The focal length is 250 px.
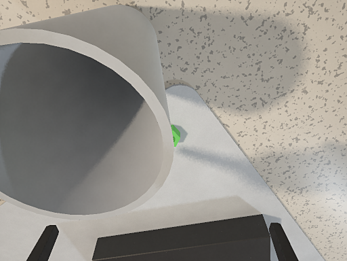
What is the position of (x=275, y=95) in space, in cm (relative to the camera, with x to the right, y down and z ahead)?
(7.7, -2.7, 18.7)

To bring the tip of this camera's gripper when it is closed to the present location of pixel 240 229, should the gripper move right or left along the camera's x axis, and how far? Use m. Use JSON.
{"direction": "right", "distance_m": 0.074}

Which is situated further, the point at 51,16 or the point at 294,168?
the point at 294,168

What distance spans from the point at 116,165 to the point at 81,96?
0.176 ft

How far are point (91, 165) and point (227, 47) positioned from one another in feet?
0.384

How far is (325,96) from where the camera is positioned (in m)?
0.188

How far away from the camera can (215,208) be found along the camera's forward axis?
0.842 feet

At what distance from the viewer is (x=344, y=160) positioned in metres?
0.224

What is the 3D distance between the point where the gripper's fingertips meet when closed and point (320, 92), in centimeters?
15.2

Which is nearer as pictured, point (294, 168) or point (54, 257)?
point (294, 168)

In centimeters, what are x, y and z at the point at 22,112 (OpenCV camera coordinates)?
(-6.0, -0.7, 9.9)

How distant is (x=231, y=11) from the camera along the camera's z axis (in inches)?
6.10

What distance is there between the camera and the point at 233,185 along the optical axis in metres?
0.238

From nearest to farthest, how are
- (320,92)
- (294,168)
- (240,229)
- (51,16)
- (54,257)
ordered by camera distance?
(51,16), (320,92), (294,168), (240,229), (54,257)

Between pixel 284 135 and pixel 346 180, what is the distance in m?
0.090

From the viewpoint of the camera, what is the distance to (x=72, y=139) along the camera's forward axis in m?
0.115

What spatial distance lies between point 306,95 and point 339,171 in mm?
97

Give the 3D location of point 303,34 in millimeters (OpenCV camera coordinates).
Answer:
(86, -63, 163)

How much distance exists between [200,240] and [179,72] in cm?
17.2

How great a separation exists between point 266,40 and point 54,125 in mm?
139

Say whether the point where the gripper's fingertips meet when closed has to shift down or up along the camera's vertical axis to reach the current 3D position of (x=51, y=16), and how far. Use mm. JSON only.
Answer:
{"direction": "up", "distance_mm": 120}

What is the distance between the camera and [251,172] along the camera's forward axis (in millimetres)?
228

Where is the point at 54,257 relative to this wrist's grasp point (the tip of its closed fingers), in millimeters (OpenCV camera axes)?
(-141, 107, 180)

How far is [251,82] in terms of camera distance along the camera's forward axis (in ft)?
0.596

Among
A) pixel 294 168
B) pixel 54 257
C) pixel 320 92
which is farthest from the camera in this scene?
pixel 54 257

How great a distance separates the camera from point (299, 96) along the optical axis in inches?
7.41

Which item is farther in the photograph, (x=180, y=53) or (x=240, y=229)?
(x=240, y=229)
